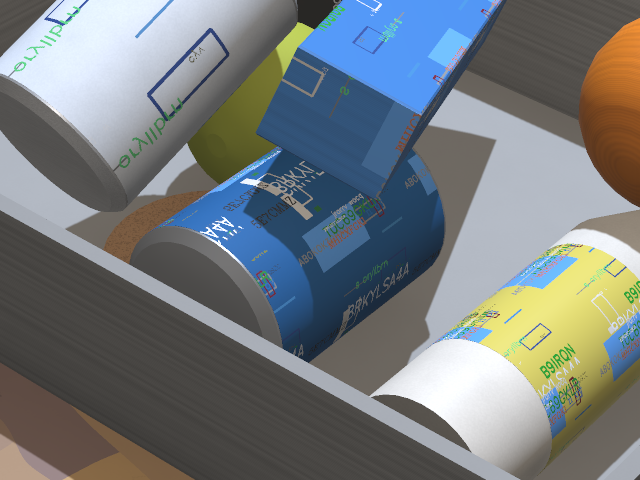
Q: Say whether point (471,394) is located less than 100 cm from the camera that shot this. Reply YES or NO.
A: YES
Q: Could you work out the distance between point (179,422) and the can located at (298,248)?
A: 7.6 cm
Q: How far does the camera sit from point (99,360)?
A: 78.3 cm
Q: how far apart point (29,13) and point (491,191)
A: 22.7 cm
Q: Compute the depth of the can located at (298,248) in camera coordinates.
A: 77.3 cm
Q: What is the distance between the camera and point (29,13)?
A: 97.5 cm
